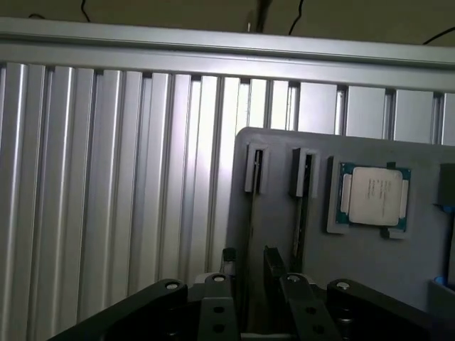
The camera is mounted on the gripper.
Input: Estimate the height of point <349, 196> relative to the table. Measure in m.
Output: 0.019 meters
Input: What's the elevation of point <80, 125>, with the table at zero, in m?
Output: 0.000 meters
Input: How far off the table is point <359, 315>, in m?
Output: 0.133 meters
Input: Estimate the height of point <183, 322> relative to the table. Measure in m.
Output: 0.127 meters
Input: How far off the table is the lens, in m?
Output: 0.225 meters
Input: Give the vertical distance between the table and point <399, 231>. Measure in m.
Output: 0.017 meters
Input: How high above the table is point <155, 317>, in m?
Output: 0.136 meters
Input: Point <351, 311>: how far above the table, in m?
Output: 0.130 meters
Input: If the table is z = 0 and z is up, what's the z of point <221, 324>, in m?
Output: 0.148 meters
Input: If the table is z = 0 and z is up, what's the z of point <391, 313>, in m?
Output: 0.143 meters
